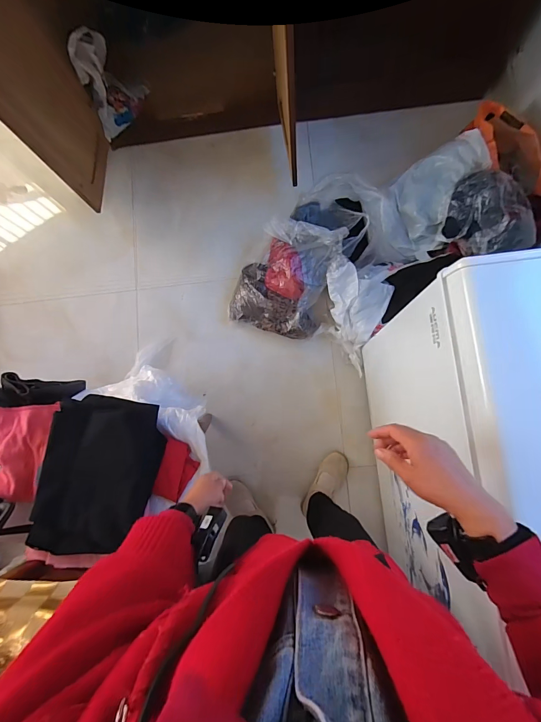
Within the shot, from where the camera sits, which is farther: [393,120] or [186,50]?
[393,120]

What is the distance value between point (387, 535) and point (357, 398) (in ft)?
1.568

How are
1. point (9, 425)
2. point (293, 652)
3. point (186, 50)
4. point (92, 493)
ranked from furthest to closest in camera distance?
point (186, 50) → point (9, 425) → point (92, 493) → point (293, 652)

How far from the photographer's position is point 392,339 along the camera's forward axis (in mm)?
1185

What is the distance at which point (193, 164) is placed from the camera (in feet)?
4.956

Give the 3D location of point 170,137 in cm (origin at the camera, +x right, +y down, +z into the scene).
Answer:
(-42.1, -93.8, 146.7)

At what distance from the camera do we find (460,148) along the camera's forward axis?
43.63 inches

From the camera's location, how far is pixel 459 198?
1085 millimetres

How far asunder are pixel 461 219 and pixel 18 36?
139.4 centimetres

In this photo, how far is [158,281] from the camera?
1412mm

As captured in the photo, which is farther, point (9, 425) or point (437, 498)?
point (9, 425)

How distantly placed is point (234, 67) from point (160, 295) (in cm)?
87.3

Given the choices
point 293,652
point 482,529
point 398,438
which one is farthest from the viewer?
point 398,438

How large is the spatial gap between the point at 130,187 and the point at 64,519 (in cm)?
130.1

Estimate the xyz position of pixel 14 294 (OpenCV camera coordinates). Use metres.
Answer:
(-1.282, -0.332, 1.749)

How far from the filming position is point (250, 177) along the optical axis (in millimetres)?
1486

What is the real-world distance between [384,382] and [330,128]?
3.503 ft

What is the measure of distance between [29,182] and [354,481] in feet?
8.539

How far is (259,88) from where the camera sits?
1305 mm

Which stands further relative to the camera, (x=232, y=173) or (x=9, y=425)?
(x=232, y=173)

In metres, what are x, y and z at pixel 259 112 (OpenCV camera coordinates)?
(-0.042, -0.972, 1.364)

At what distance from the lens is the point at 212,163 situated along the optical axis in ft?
4.941

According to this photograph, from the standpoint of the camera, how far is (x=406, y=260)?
124.7cm
